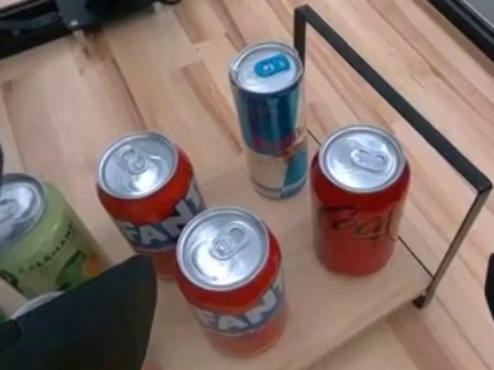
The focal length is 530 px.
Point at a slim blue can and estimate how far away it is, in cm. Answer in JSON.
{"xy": [267, 68], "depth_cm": 37.1}
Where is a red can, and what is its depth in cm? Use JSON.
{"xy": [359, 165], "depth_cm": 33.3}
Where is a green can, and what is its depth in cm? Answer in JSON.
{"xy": [29, 238], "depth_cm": 32.6}
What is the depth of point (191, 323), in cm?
40.7
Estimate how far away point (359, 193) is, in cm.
32.4
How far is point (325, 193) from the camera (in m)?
0.340
